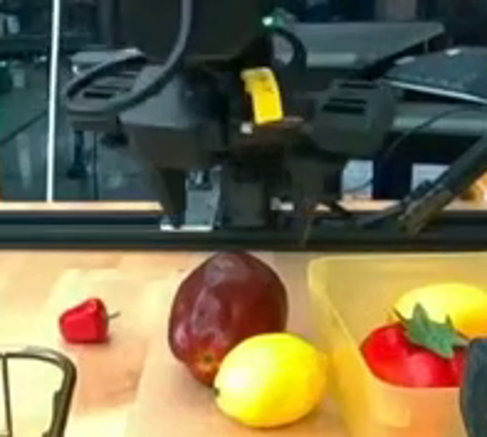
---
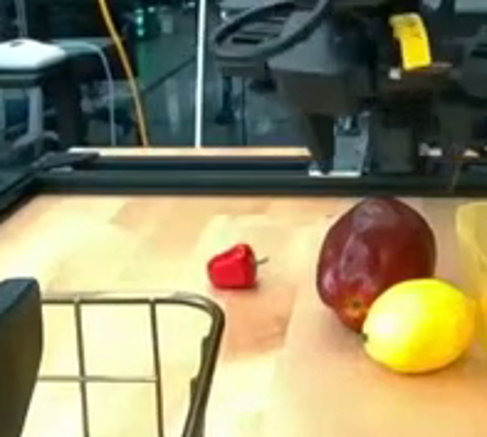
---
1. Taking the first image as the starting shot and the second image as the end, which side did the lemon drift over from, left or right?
Left
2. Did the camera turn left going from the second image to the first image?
No
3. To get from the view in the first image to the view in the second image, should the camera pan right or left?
Left
